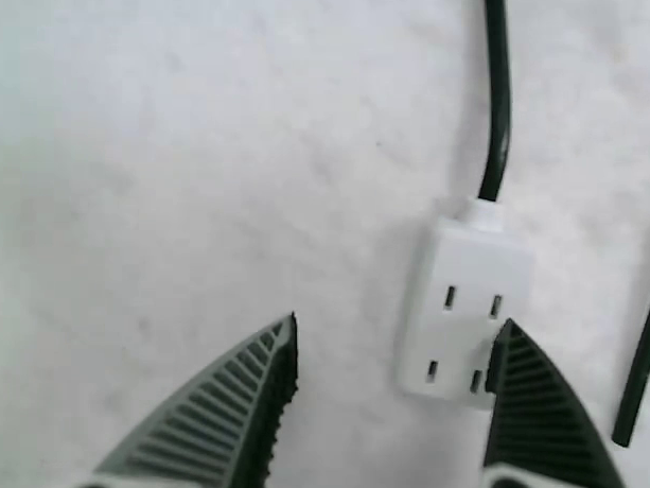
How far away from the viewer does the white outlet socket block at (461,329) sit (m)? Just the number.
0.150
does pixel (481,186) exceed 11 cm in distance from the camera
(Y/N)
Y.
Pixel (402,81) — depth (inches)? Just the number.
5.6
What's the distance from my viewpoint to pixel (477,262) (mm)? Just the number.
145
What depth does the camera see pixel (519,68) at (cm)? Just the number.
13.9
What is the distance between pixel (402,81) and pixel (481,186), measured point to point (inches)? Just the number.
1.5
